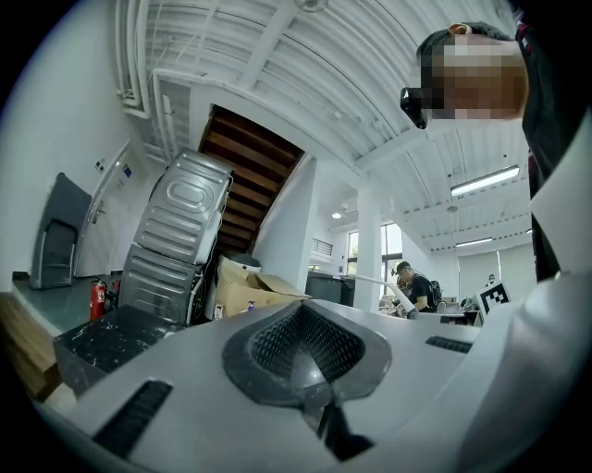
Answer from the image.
Any idea how far point x=390, y=195 is from point x=291, y=203? Answer in feet. Answer in JSON. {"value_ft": 7}
Figure out the depth difference between point x=247, y=196 and the closer point x=274, y=107
Answer in feet. Answer in JSON. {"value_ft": 3}
What's the camera's distance to point x=307, y=127? Answer in feet. Answer in JSON. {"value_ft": 4}
Tell me how far into the scene point x=291, y=203 sits, measured from the camera. Answer in feet. Answer in JSON. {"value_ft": 6}
Which sits further from the lens, point x=390, y=195 or point x=185, y=227? Answer in JSON. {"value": "point x=390, y=195"}
Where along the depth axis is point x=224, y=237, counting from the camera? Answer in feet. Answer in JSON. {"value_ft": 8}
